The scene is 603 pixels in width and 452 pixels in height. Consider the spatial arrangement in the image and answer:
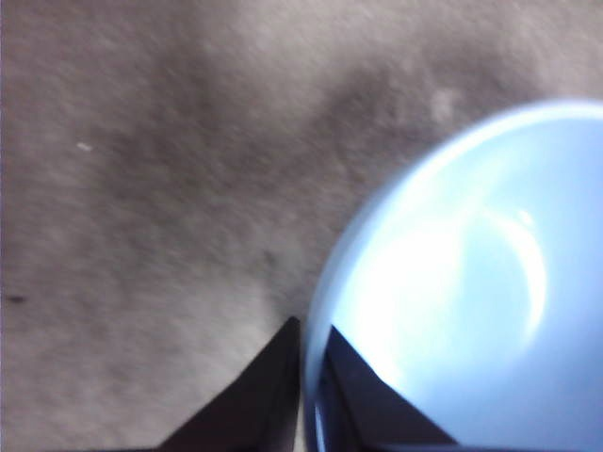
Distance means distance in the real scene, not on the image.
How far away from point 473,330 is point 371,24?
113 millimetres

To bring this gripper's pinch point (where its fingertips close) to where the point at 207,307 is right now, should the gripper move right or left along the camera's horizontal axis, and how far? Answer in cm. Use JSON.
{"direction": "left", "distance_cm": 3.4}

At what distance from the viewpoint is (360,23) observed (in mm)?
146

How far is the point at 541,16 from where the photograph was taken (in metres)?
0.17

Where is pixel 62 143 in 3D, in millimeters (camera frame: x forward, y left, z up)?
(122, 70, 24)

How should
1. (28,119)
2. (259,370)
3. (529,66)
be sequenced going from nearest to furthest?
(259,370) → (28,119) → (529,66)

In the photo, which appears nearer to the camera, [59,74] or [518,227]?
[59,74]

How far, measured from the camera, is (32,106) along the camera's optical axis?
0.12 meters

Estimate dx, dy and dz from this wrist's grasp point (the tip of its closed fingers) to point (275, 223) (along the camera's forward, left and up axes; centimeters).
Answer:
(2.0, 1.2, 3.1)

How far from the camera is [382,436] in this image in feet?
0.23

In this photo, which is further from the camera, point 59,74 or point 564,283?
point 564,283

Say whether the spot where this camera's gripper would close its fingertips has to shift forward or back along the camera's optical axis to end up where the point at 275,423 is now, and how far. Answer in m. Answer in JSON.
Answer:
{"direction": "back", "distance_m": 0.042}

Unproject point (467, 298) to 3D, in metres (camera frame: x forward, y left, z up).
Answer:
(0.152, -0.056, -0.026)

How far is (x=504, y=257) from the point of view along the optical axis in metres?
0.15

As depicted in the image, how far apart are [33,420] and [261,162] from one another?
10.3 cm

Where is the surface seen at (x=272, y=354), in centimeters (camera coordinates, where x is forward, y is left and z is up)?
(9.8, 0.8, -2.9)

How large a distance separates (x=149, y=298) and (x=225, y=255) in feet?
0.09

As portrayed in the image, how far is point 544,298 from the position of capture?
0.16 metres

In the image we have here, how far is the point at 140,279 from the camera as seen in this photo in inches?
5.19

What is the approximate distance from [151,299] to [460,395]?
0.361 feet

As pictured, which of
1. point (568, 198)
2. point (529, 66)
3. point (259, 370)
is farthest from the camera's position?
point (529, 66)

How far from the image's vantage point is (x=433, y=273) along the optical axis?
0.481 feet

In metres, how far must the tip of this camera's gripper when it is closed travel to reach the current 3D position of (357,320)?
0.02

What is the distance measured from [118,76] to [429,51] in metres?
0.10

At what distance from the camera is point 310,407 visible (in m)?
0.10

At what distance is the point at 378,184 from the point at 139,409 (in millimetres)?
108
